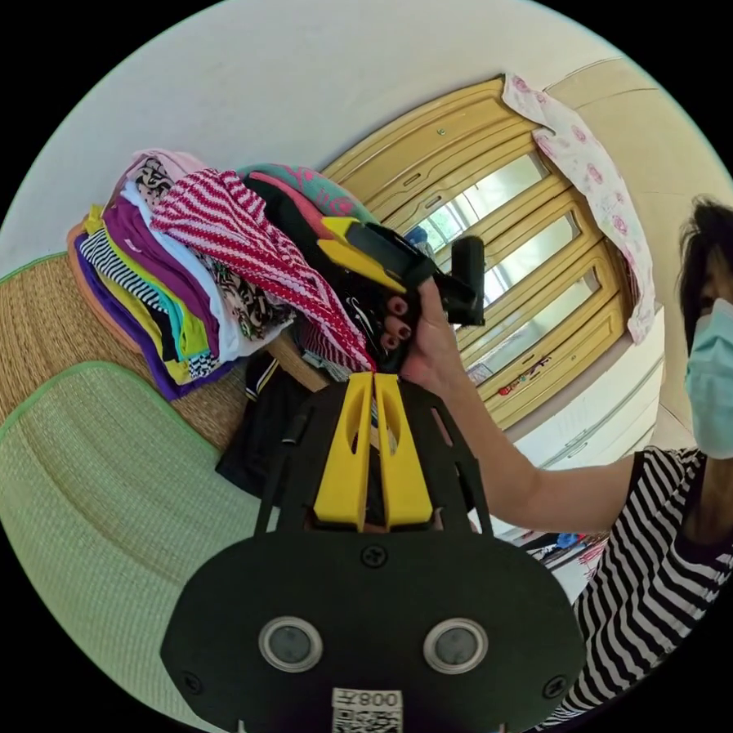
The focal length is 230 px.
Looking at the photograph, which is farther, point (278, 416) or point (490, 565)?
point (278, 416)

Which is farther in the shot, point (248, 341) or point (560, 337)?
point (560, 337)

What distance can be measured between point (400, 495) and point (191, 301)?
0.343 m

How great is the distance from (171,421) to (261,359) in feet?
0.840

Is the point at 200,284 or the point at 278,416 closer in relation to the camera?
the point at 200,284

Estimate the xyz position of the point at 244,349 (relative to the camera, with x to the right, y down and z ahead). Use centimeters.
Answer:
(-18.3, -2.8, 31.9)

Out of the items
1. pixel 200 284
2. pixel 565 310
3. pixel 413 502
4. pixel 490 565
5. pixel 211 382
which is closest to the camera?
pixel 490 565

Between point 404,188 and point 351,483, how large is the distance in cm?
95.9

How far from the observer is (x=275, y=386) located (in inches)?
19.98

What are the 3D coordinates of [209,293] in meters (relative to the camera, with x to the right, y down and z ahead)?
(-0.216, -0.104, 0.269)

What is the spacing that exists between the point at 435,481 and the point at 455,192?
954 mm

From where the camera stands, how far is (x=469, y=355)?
3.366 feet

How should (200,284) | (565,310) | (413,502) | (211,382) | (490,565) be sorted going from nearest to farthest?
(490,565)
(413,502)
(200,284)
(211,382)
(565,310)

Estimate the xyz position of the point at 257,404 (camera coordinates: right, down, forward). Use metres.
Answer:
(-0.237, 0.078, 0.463)

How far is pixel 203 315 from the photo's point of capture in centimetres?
27.2

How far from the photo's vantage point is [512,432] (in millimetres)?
1125

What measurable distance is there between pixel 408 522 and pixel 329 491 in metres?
0.027

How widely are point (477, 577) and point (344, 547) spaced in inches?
1.35

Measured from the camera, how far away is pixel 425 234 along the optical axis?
0.832 m

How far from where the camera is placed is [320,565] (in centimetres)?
4.1

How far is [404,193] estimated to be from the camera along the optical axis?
71.6 centimetres

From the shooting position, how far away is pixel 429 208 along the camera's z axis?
2.393 feet

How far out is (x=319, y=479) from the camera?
7.0cm
